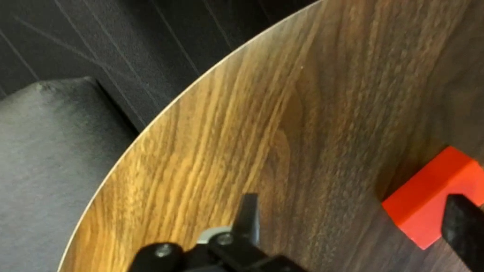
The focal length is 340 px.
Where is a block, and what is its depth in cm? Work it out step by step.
Pixel: (452, 174)
Edge pixels: (401, 230), (478, 164)
Span in pixels = sqrt((478 - 401)**2 + (230 - 164)**2) = 101 px
Real span ~ 6.0 cm
Distance from the camera = focal length * real span / span in pixels = 340 * 6.0 / 101 = 20.2 cm
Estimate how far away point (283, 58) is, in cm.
20.3
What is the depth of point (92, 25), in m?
1.101
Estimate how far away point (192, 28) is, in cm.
112.0
